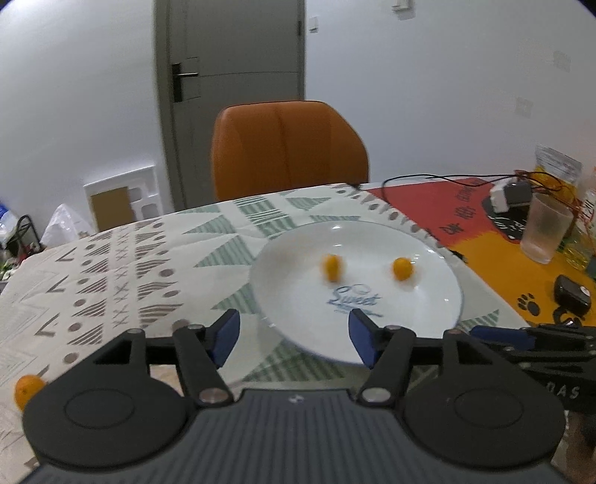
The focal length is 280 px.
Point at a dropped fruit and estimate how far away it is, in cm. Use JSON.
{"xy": [332, 266], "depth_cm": 29.0}
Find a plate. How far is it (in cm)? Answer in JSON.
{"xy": [453, 287], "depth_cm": 24.1}
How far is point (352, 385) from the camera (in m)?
0.197
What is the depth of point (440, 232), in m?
0.412
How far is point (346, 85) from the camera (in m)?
1.196
